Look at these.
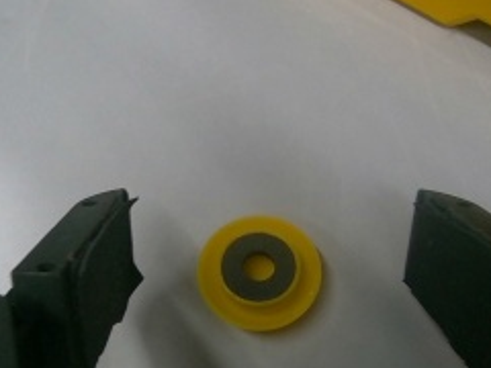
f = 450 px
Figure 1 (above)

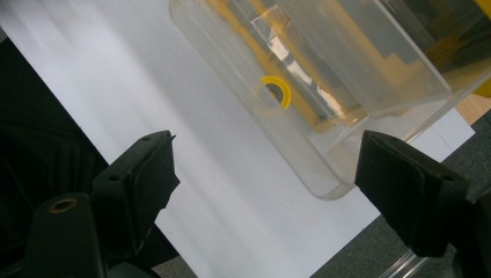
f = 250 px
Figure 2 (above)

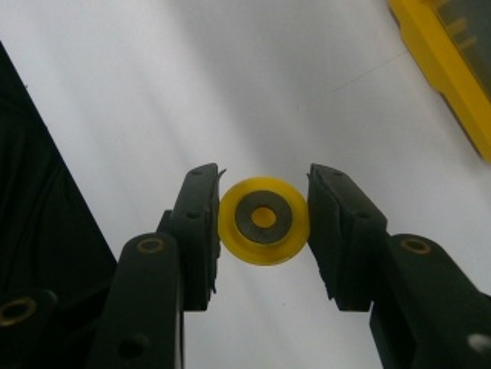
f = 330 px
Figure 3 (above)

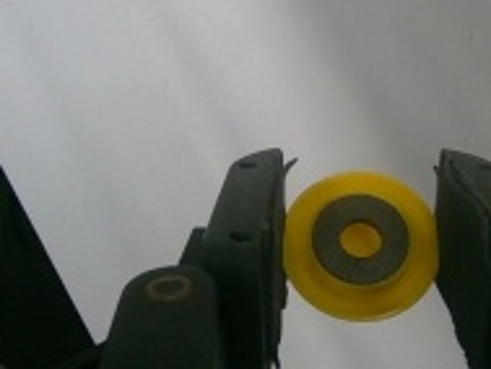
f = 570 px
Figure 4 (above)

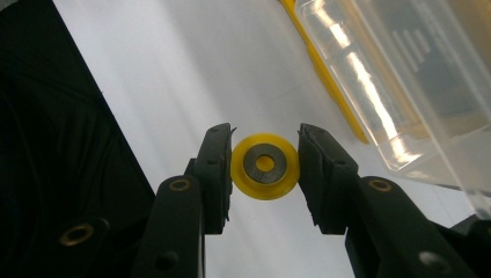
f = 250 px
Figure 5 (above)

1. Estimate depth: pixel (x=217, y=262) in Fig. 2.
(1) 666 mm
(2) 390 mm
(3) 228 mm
(2) 390 mm
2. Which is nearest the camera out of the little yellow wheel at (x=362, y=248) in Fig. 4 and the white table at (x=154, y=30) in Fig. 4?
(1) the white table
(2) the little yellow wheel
(2) the little yellow wheel
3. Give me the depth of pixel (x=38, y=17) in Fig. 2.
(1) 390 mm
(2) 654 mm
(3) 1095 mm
(1) 390 mm
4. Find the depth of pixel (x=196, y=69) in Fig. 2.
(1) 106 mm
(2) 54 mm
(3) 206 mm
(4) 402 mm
(4) 402 mm
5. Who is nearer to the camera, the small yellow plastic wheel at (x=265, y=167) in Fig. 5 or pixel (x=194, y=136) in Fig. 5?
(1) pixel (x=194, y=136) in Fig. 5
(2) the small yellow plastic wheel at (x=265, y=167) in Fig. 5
(2) the small yellow plastic wheel at (x=265, y=167) in Fig. 5
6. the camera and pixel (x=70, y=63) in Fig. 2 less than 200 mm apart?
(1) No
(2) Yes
(1) No
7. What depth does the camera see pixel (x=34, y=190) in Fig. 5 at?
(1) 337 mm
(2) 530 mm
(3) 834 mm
(1) 337 mm
